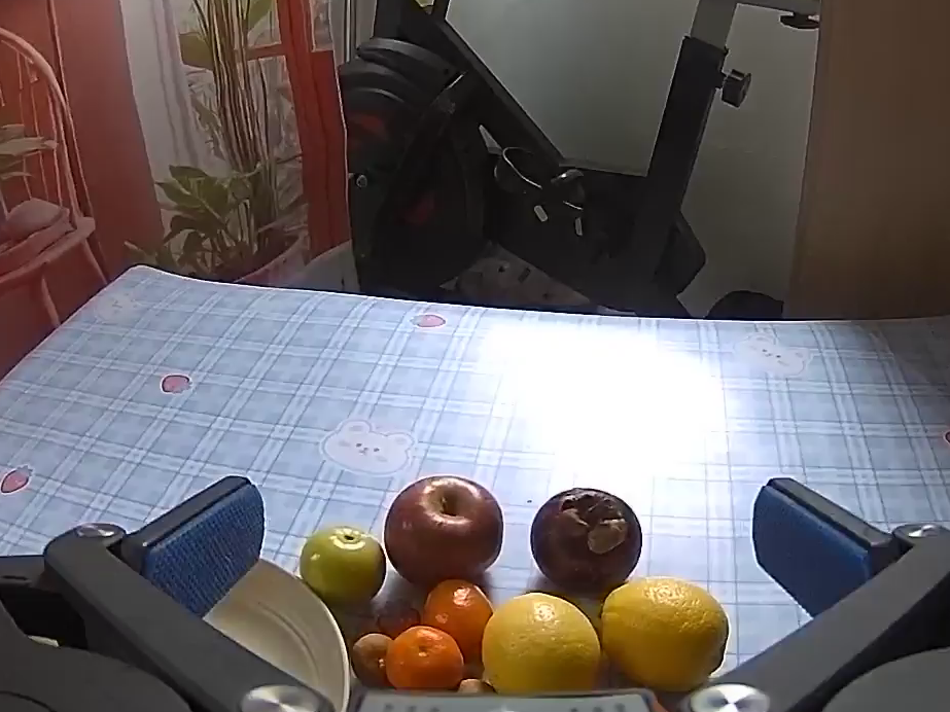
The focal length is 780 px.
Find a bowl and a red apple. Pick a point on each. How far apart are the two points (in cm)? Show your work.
Bowl: at (289, 631), depth ≈ 35.3 cm
Red apple: at (444, 530), depth ≈ 37.2 cm
Offset across the image ≈ 9.3 cm
Depth offset = 37.2 - 35.3 = 1.9 cm
Distance = sqrt(offset across the image^2 + depth offset^2) = sqrt(9.3^2 + 1.9^2) = 9.5 cm
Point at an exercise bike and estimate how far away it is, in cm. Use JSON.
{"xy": [506, 104], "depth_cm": 124.5}
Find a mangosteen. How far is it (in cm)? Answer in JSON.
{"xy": [585, 538], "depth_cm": 36.5}
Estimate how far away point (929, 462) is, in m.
0.449
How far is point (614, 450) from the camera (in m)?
0.476
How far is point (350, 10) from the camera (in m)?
1.392
